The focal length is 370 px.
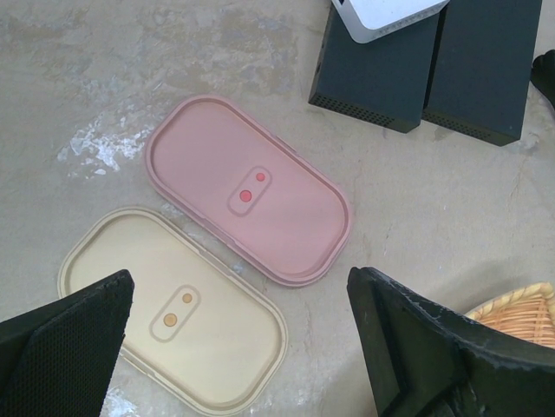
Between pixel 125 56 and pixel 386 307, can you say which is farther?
pixel 125 56

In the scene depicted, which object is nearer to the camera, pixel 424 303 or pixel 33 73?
pixel 424 303

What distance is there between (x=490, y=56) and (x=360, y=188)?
0.597 ft

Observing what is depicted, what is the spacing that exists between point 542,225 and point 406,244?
0.15 m

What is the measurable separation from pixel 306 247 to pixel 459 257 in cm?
15.2

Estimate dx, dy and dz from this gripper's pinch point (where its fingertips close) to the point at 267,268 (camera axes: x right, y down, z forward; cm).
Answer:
(0.3, 2.4, 16.1)

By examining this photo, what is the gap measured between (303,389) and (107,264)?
0.19 m

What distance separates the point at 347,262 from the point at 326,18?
23.3 centimetres

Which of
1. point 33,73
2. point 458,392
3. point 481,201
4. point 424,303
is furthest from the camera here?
point 481,201

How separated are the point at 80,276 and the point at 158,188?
0.297 feet

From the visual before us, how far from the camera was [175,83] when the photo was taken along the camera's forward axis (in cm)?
32.4

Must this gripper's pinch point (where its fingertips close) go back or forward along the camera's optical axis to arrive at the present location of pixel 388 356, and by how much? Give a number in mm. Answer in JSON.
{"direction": "back", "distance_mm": 39}

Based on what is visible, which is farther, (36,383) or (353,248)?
(353,248)

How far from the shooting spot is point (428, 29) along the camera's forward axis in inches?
13.79

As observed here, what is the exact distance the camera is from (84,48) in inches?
12.30

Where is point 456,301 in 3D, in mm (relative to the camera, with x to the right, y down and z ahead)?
(167, 86, 350)

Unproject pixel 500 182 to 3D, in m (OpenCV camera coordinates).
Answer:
(0.223, -0.026, 0.375)

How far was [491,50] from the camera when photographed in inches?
14.23

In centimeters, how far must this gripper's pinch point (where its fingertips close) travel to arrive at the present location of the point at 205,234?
17.1

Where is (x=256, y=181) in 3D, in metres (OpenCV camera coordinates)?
(-0.019, -0.023, 0.321)

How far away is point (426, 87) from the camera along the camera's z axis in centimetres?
34.2

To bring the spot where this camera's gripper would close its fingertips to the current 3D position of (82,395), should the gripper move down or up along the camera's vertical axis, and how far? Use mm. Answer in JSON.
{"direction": "down", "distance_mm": 26}

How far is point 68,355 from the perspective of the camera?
0.303 feet

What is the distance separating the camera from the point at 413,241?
34.9cm

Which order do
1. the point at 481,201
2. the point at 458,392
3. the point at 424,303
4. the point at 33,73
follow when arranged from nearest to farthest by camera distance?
the point at 458,392 → the point at 424,303 → the point at 33,73 → the point at 481,201

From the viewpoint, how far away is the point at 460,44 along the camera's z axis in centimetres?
35.5

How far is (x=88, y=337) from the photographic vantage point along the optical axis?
0.337 ft
